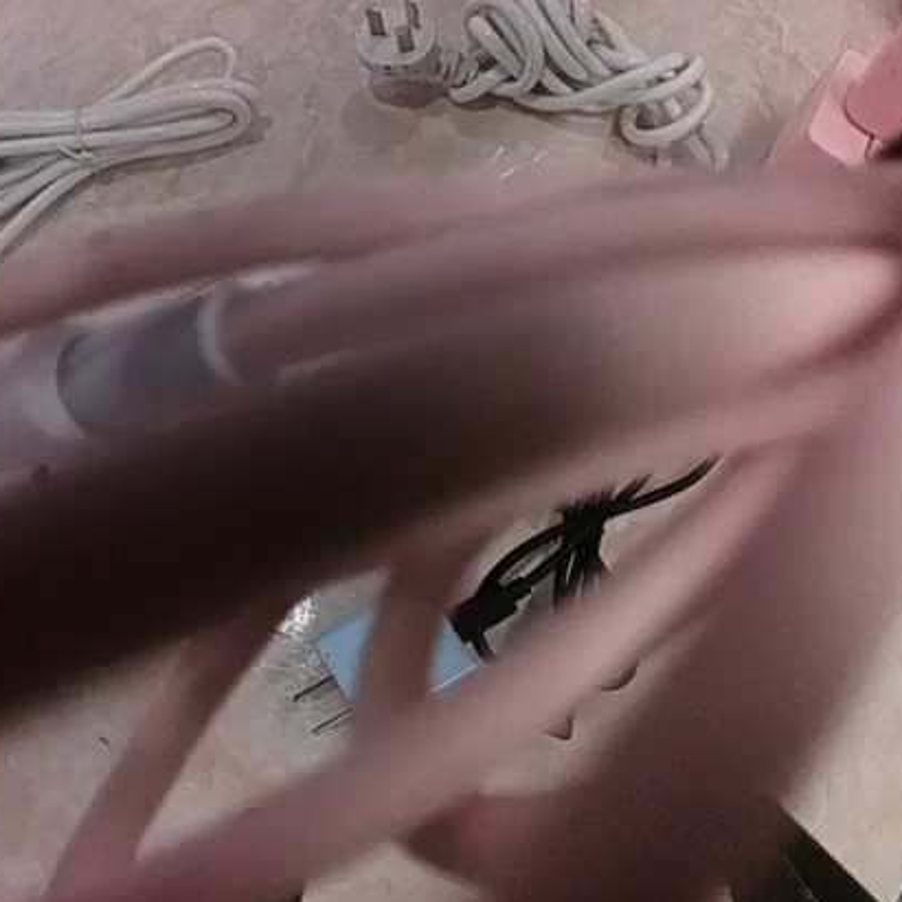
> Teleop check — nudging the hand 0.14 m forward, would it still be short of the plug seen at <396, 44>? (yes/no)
Yes
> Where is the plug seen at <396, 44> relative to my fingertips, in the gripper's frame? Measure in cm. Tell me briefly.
You'd move 4.3 cm left, 11.4 cm up and 27.7 cm forward.
